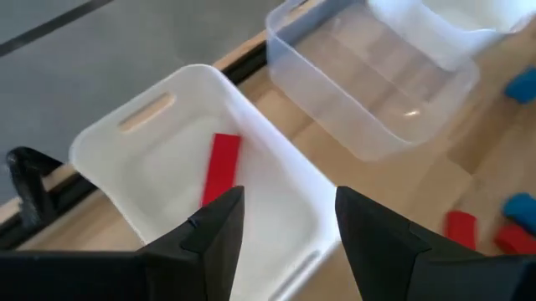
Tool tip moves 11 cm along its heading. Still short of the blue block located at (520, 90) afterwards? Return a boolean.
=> true
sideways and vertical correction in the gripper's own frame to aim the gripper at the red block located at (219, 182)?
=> 6.2 cm to the left, 6.7 cm down
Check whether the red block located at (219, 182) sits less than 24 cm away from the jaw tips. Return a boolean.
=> true
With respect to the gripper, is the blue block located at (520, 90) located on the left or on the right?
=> right
